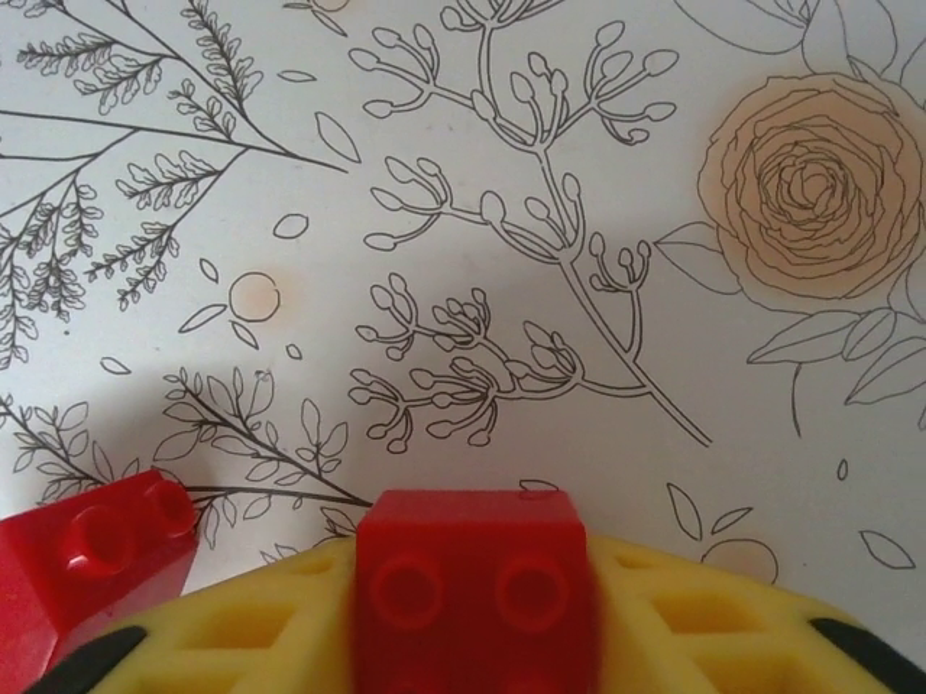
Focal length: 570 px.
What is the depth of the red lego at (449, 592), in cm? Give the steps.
Physical size ≈ 3.3 cm
Endpoints: (355, 592), (593, 592)
Size in pixels = 593 − 355 = 238 px
Depth = focal length × physical size ÷ size in pixels = 570 × 3.3 ÷ 238 = 7.9 cm
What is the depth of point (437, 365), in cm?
9.6
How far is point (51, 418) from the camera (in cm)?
9.9
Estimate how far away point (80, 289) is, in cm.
9.9
